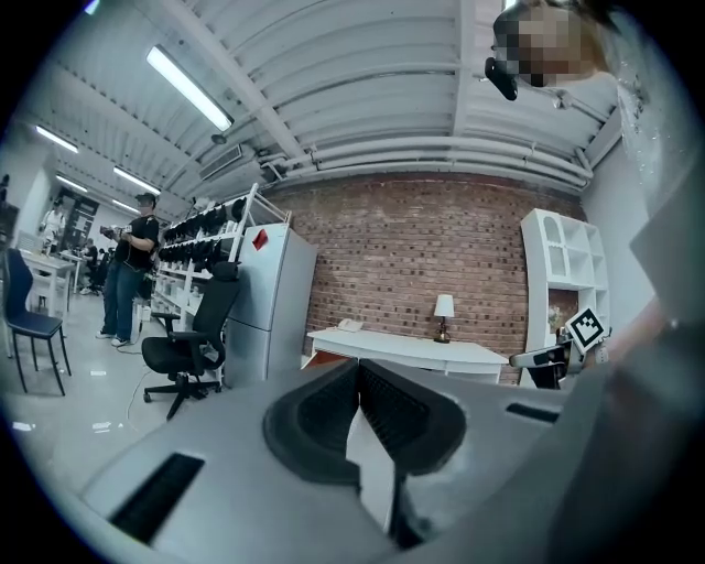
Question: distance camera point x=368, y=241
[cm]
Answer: Around 164.8 cm.

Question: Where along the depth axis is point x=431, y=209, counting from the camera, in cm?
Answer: It's roughly 152.2 cm from the lens.

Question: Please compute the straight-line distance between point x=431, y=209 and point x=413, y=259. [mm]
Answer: That's roughly 567 mm.

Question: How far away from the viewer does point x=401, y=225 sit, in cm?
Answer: Around 158.3 cm.

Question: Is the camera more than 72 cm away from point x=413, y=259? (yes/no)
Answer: Yes

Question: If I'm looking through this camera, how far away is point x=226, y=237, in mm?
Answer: Its depth is about 1347 mm.

